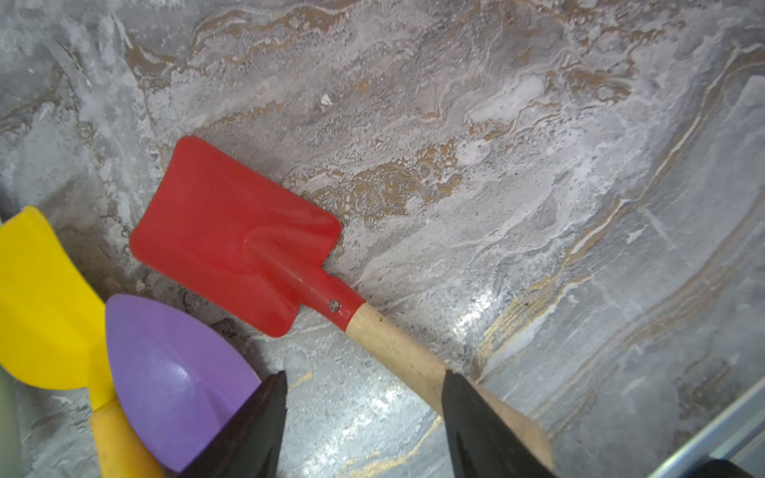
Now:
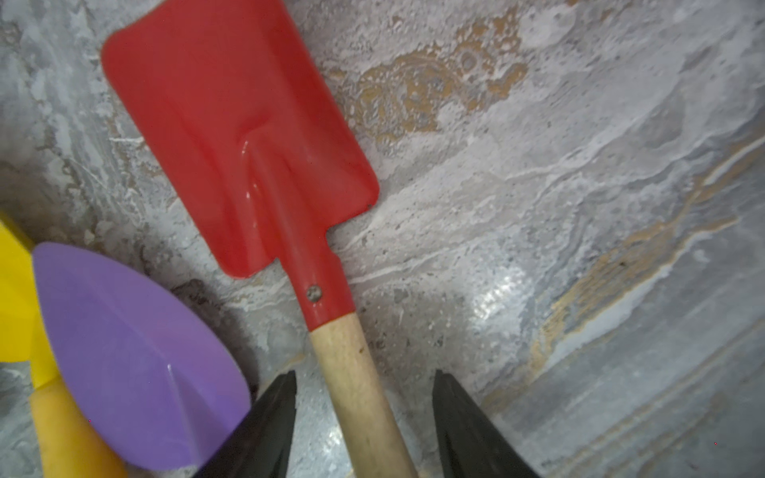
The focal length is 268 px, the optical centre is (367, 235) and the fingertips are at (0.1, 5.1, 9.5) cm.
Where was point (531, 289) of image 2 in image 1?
[470, 322]
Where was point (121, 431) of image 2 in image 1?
[163, 441]
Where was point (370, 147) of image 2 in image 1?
[360, 224]
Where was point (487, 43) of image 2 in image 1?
[436, 160]
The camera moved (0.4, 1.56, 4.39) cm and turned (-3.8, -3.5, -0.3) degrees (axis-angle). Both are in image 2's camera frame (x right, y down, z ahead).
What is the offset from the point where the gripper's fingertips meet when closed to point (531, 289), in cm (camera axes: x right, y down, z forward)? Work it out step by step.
Same point in image 1: (470, 322)
Lens distortion: small
Corrected for the turn = (470, 322) rotated by (3.8, 3.5, 0.3) degrees = (487, 305)
Shift in x = 487 - 531 = -44 px
Pixels from centre = 487 - 367 = 120 px
Depth = (focal length * move right - pixels from centre * move ahead) / shift = (268 * 0.4 - 120 * 4.39) / (-44) = (107.2 - 526.8) / (-44) = -419.6 / (-44) = 9.5 cm
Right of the camera = (x - centre x) * depth / focal length = (531 - 367) * 9.5 / 268 = 5.8 cm
Down from the camera = (y - centre y) * depth / focal length = (289 - 235) * 9.5 / 268 = 1.9 cm
From the fingertips = (right, down, depth) - fingertips = (5.8, 1.9, 9.5) - (0.1, 5.1, 9.5) = (5.7, -3.2, 0.0) cm
Would closing now pinch that exact spot? no
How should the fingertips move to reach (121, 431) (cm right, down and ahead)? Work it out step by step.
Same point in image 1: (163, 441)
Lens distortion: small
Corrected for the turn = (163, 441) rotated by (3.8, 3.5, 0.3) degrees = (195, 405)
Shift in x = 195 - 121 = 74 px
Pixels from centre = 195 - 367 = -172 px
Depth = (focal length * move right - pixels from centre * move ahead) / shift = (268 * 0.4 - (-172) * 4.39) / 74 = (107.2 - (-755.08)) / 74 = 862.28 / 74 = 11.7 cm
Right of the camera: about -10.8 cm
Down from the camera: about 8.1 cm
From the fingertips = (right, down, depth) - fingertips = (-10.8, 8.1, 11.7) - (0.1, 5.1, 9.5) = (-10.9, 3.0, 2.2) cm
Would closing now pinch that exact spot? no
